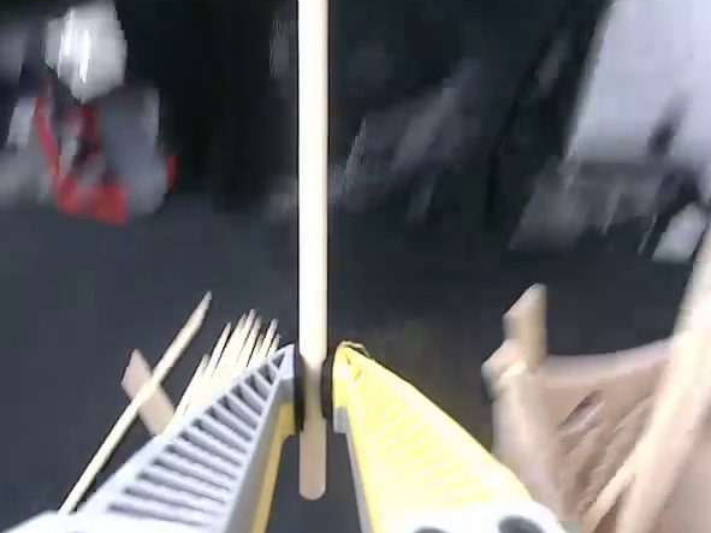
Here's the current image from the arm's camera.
[request] How far into the scene is the surface at [3, 467], counting from the camera?
[reply] 31.5 cm
[request] Depth of the surface at [104, 347] from the viewer?
[reply] 37.0 cm
[request] If I'm looking through this camera, how far away is the surface at [0, 436]?
[reply] 32.8 cm
[request] How far is the surface at [104, 347] away from the surface at [31, 469]?
[reply] 8.6 cm
[request] Guess how far the surface at [440, 391] is from the lens.
[reply] 34.5 cm
[request] What distance is the surface at [372, 215] from the camera at?
[reply] 45.3 cm
[request] For the log: distance between the surface at [372, 215] and the surface at [440, 391]?
[reply] 16.6 cm
[request] What's the depth to the surface at [70, 378]?
[reply] 35.4 cm
